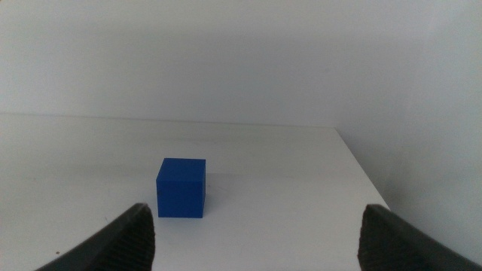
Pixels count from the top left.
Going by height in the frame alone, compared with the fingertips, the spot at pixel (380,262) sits lower.
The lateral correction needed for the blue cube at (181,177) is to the left.
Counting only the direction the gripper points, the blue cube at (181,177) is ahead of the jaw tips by 0.237 m.
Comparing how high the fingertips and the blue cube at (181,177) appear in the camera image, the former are lower.
